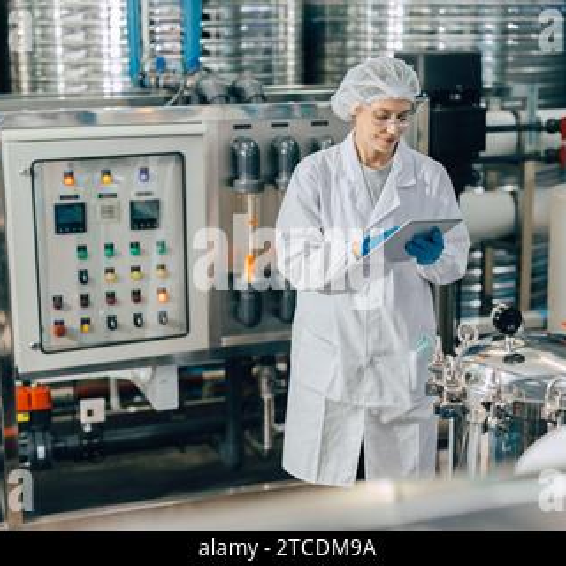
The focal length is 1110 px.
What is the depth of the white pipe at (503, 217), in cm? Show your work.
Edge pixels: (461, 212), (549, 211)
True size ≈ 35.4 cm
Size in pixels = √((549 - 461)² + (212 - 211)²) = 88 px
Depth = focal length · true size / size in pixels = 1110 · 35.4 / 88 = 446.5 cm
